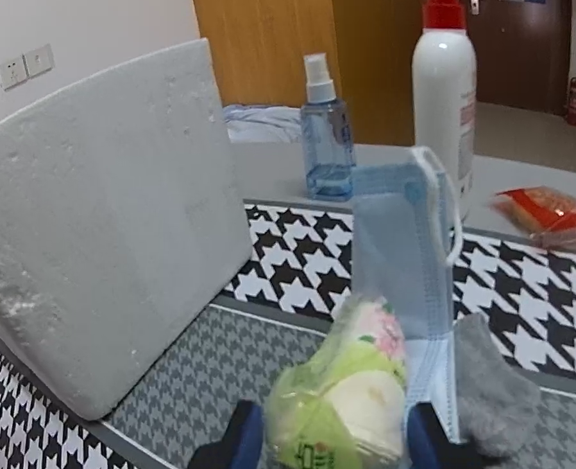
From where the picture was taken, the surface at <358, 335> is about 13.8cm away.
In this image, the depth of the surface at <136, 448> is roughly 17.0cm.
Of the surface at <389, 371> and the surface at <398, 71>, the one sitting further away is the surface at <398, 71>.
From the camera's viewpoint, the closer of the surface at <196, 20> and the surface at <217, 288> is the surface at <217, 288>.
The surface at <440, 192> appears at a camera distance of 14.0cm.
